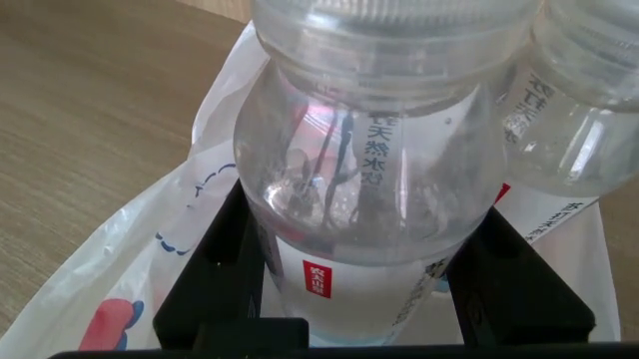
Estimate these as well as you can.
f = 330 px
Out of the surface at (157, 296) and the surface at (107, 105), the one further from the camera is the surface at (107, 105).
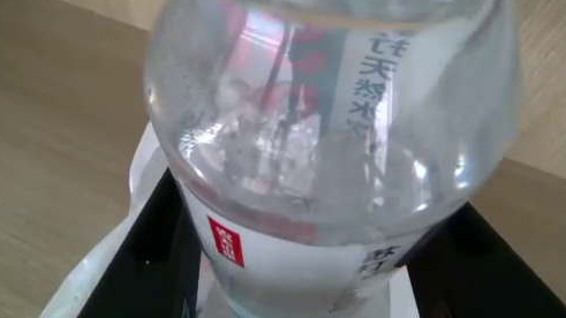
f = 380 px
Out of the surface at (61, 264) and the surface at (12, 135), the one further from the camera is the surface at (12, 135).
